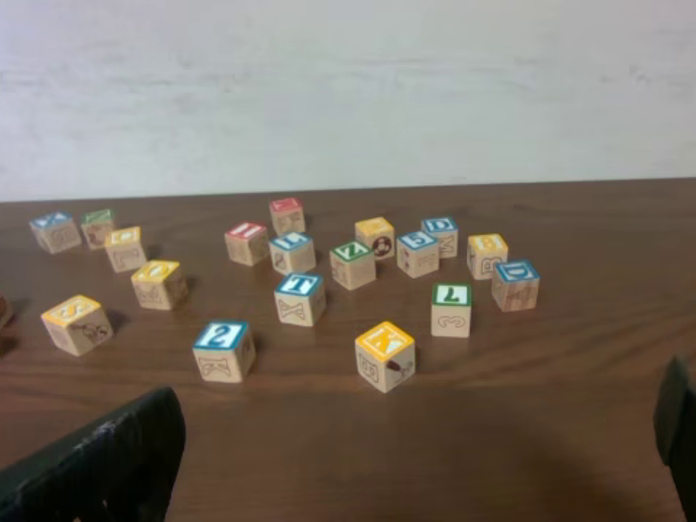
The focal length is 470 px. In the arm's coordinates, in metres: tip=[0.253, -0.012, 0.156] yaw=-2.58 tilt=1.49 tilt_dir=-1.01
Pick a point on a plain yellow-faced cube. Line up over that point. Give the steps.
Plain yellow-faced cube: pixel (77, 324)
Where the gripper would land: below the image
Gap right in the image ≈ -0.253 m
Gap up in the image ≈ 0.208 m
Image right, in the arm's axes = (cos(yaw), sin(yaw)) = (cos(-2.58), sin(-2.58)) = (-0.846, -0.533)
Image up, in the arm's axes = (-sin(yaw), cos(yaw)) = (0.533, -0.846)
Move = gap right × image right + gap up × image up = -0.253 × (-0.846, -0.533) + 0.208 × (0.533, -0.846) = (0.325, -0.041) m
New position = tip + move = (0.253, -0.012) + (0.325, -0.041) = (0.578, -0.053) m
Distance to move = √(0.325² + (-0.041)²) = 0.328 m
Lined up before moving (within 0.02 m)? 0.328 ≥ 0.02, so no
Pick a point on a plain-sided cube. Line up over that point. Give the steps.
Plain-sided cube: pixel (383, 345)
Where the gripper would land: below the image
Gap right in the image ≈ -0.027 m
Gap up in the image ≈ 0.179 m
Image right, in the arm's axes = (cos(yaw), sin(yaw)) = (cos(-2.58), sin(-2.58)) = (-0.846, -0.533)
Image up, in the arm's axes = (-sin(yaw), cos(yaw)) = (0.533, -0.846)
Move = gap right × image right + gap up × image up = -0.027 × (-0.846, -0.533) + 0.179 × (0.533, -0.846) = (0.118, -0.137) m
New position = tip + move = (0.253, -0.012) + (0.118, -0.137) = (0.371, -0.149) m
Distance to move = √(0.118² + (-0.137)²) = 0.181 m
Lined up before moving (within 0.02 m)? 0.181 ≥ 0.02, so no
